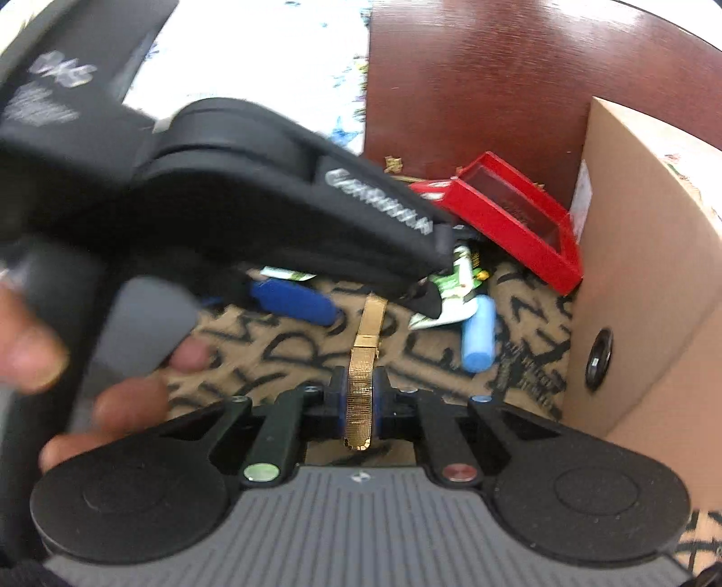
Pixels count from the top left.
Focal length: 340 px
Q: How far into the scene is the gold watch strap at (361, 398), counting from the camera?
A: approx. 12.2cm
Q: Which is at less depth: pixel (529, 447) or pixel (164, 59)?
A: pixel (529, 447)
Q: So how far is the gold watch strap at (361, 398) from pixel (343, 457)?
A: approx. 4.5cm
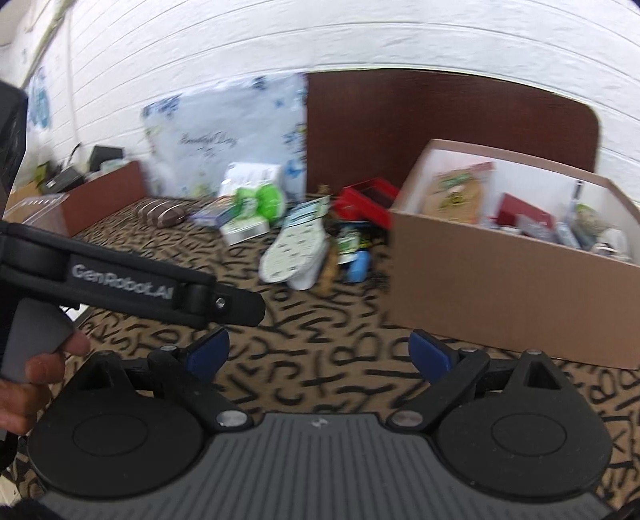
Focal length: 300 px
Q: How far into the scene is the wall at (360, 36), counting from the camera?
A: approx. 37.2cm
Q: Which is at less depth: pixel (123, 471) or the cardboard box at (499, 288)?
A: pixel (123, 471)
Q: So how far is the wall at (360, 36) from pixel (132, 121)?
A: approx. 64.5cm
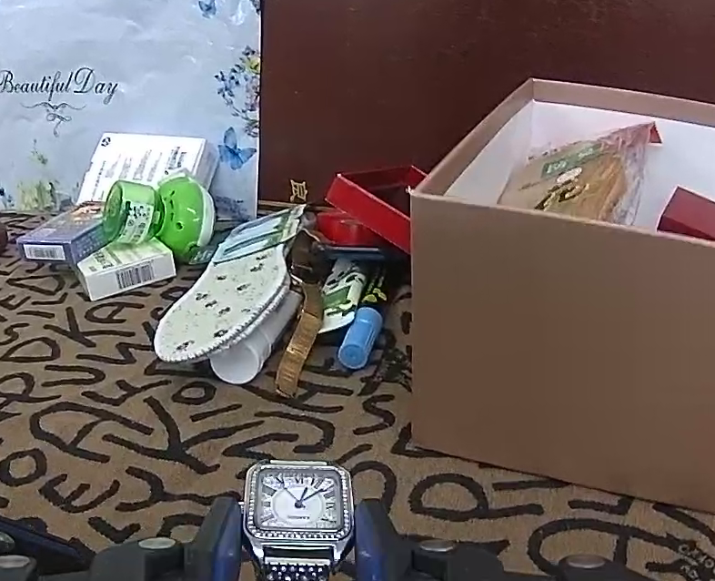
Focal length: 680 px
Q: How far into the scene is the red box at (374, 207), counting from the camera?
A: approx. 40.1cm
Q: Which is at less depth: the patterned insole at (224, 300) or the brown cardboard box at (709, 342)?
A: the brown cardboard box
Q: So how far is pixel (276, 433) from the patterned insole at (224, 300)?
A: approx. 10.4cm
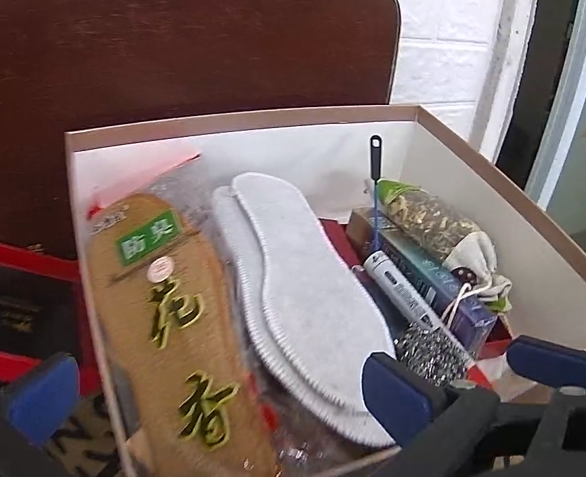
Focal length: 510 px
Q: How far into the scene is the marker at (402, 291), counting from the camera?
A: approx. 30.5cm
Q: Which is at less depth: the herb bag at (430, 218) or the packaged tan insole at (173, 333)?
A: the packaged tan insole
Q: So how far is the packaged tan insole at (173, 333) from the marker at (402, 291)?
A: approx. 14.1cm
